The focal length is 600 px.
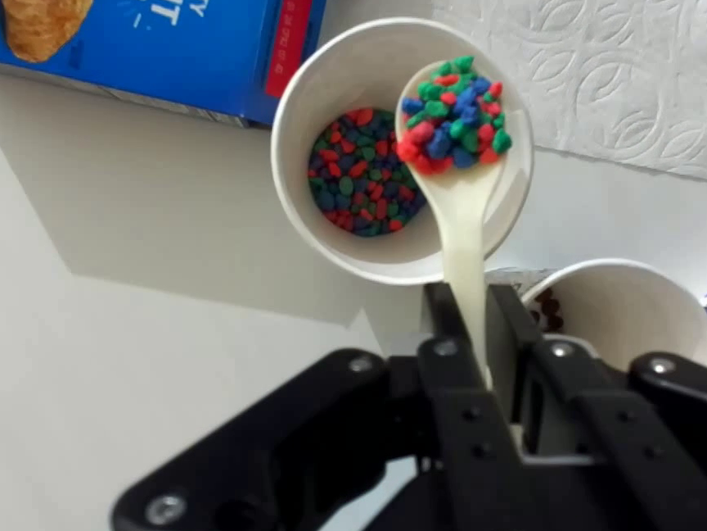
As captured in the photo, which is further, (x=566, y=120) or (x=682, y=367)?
(x=566, y=120)

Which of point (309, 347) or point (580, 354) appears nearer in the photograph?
point (580, 354)

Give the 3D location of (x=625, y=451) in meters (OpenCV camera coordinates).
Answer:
(0.040, 0.028, 0.089)

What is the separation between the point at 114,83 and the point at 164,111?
45mm

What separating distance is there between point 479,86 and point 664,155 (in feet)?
0.661

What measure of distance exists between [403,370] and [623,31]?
0.272 meters

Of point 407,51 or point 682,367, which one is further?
point 407,51

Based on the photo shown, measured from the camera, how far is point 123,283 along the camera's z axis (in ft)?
1.005

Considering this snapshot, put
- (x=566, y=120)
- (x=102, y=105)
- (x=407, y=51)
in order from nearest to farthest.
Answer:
(x=407, y=51) < (x=102, y=105) < (x=566, y=120)

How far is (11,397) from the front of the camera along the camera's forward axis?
30.8 centimetres

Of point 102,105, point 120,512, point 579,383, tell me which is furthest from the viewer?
point 102,105

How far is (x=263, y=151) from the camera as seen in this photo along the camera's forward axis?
0.305 m

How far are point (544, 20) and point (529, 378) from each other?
24.5 centimetres

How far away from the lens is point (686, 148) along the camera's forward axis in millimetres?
326

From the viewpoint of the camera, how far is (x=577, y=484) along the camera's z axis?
9.1cm

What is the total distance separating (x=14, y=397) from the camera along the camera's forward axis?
0.308 meters

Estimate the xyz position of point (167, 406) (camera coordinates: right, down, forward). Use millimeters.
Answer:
(-97, 74, 315)

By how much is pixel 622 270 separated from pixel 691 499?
14.9 centimetres

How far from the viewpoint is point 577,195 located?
0.325 meters

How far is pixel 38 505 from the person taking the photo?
315mm

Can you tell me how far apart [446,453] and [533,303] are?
9.51 inches

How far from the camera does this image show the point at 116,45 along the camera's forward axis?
253 millimetres

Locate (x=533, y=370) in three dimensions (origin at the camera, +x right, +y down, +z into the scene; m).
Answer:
(0.038, 0.022, 0.126)
